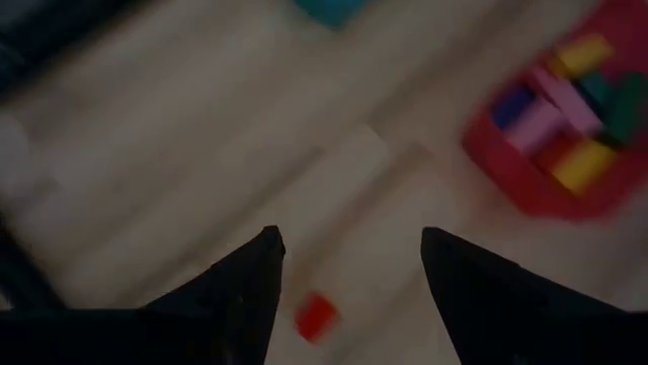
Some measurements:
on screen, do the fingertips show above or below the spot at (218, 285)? Above
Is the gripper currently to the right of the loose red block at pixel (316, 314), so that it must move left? Yes
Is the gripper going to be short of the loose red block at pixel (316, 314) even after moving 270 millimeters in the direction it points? No
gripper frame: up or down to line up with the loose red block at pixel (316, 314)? Down
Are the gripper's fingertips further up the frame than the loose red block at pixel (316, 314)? Yes
